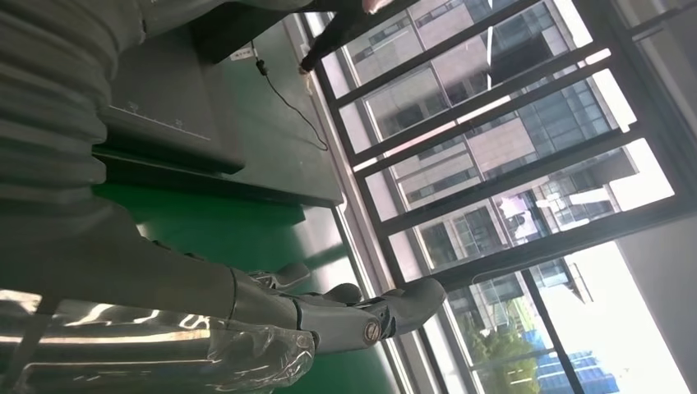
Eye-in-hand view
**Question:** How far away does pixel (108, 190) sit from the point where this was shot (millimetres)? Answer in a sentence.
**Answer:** Looking through the camera, pixel (108, 190) is about 360 mm away.

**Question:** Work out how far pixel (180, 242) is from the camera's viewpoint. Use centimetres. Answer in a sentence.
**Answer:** Pixel (180, 242) appears at a camera distance of 42.0 cm.

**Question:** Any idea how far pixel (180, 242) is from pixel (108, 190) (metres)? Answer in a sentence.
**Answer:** The segment joining pixel (180, 242) and pixel (108, 190) has a length of 0.097 m.

